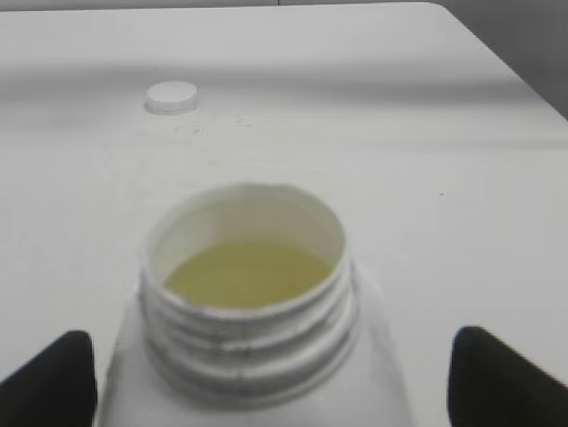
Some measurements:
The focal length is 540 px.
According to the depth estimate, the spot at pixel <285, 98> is 43.4 centimetres from the camera.
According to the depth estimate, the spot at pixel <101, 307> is 24.4 centimetres from the camera.
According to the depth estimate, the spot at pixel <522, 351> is 23.0 centimetres from the camera.
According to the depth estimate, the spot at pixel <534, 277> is 26.5 centimetres from the camera.
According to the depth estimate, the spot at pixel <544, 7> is 65.9 centimetres from the camera.
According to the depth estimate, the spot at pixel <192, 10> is 63.5 centimetres from the camera.
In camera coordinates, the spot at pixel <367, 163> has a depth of 35.2 centimetres.
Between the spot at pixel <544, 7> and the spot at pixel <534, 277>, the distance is 51.5 centimetres.
